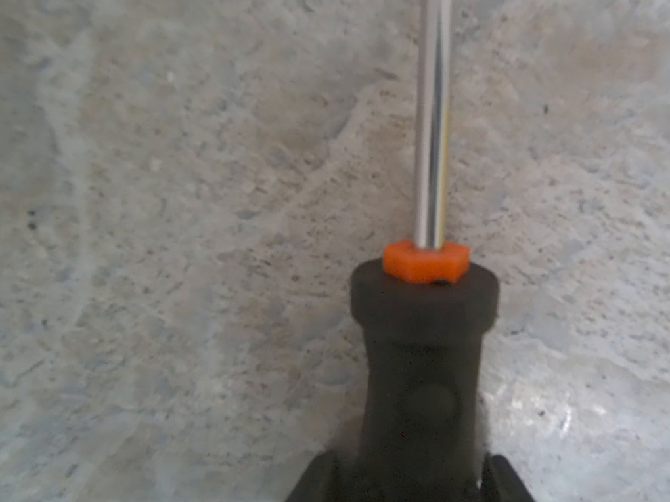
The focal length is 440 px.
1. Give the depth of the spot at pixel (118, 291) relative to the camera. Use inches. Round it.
Estimated at 4 inches.
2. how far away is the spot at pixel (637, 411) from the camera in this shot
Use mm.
It's about 92 millimetres away.
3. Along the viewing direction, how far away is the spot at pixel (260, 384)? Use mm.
About 97 millimetres from the camera.
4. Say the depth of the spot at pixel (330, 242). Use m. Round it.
The depth is 0.09 metres.
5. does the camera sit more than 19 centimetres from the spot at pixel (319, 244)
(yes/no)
No
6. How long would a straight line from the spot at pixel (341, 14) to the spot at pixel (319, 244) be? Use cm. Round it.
About 4 centimetres apart.
